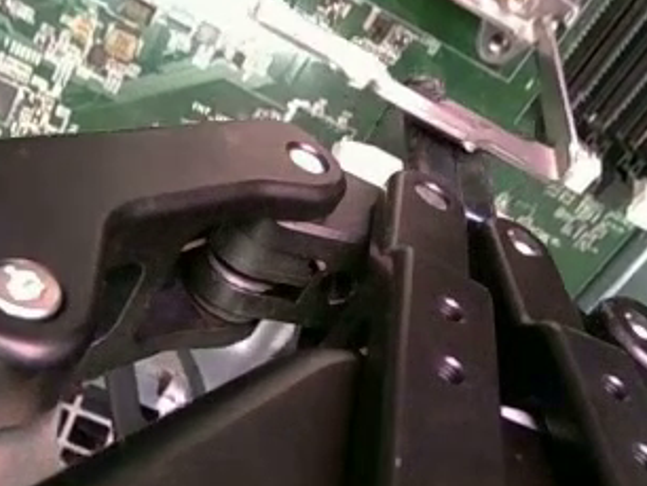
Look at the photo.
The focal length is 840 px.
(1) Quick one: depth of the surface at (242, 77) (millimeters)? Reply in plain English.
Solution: The depth is 202 mm.
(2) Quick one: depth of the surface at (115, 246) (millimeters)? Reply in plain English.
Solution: The depth is 88 mm.
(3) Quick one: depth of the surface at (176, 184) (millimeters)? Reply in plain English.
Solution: The depth is 95 mm.
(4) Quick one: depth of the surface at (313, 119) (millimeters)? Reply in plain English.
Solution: The depth is 208 mm.
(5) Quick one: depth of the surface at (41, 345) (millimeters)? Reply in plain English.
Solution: The depth is 68 mm.
